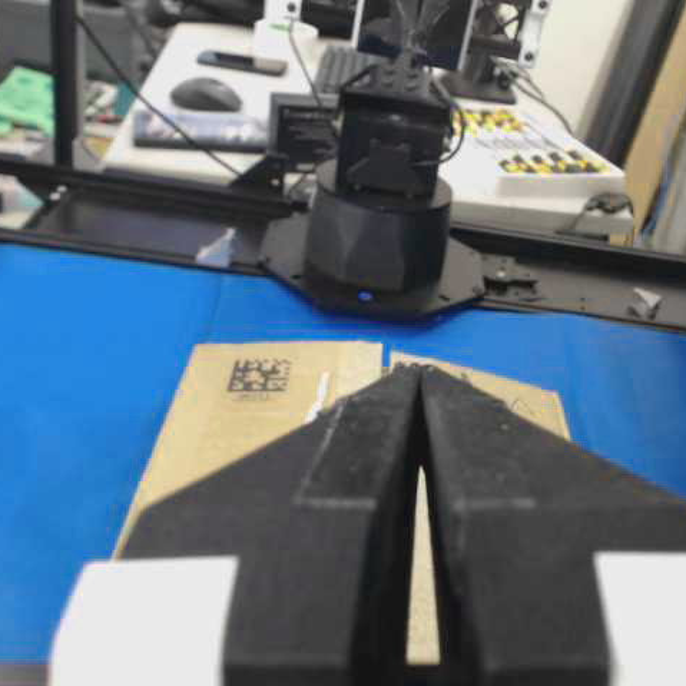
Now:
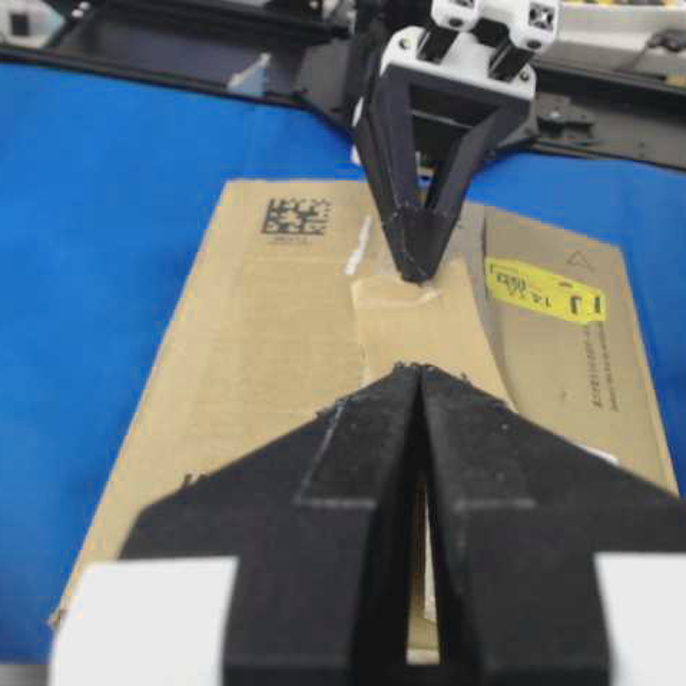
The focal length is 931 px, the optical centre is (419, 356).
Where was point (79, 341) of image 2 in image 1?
[53, 500]
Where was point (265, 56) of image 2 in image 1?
[231, 230]
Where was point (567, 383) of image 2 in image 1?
hidden
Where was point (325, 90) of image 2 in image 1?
[287, 259]
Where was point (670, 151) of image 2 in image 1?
[609, 304]
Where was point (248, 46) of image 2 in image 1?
[214, 222]
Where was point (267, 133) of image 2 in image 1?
[232, 300]
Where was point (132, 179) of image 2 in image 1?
[105, 347]
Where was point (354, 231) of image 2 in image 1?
[313, 387]
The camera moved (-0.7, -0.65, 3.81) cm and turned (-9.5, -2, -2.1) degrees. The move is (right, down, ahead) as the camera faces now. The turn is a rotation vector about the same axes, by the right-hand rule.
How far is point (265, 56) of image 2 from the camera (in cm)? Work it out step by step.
Same point in image 1: (231, 230)
Lens distortion: small
With the camera's turn undone = (231, 230) rotated by (9.5, 2, 2.1) degrees = (266, 63)
Parallax in y = 63 - 56 = 7 px, too small to triangulate
Depth ≈ 81.3 cm
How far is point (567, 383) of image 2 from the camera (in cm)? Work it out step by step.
Same point in image 1: hidden, so can't triangulate
Depth ≈ 39.3 cm
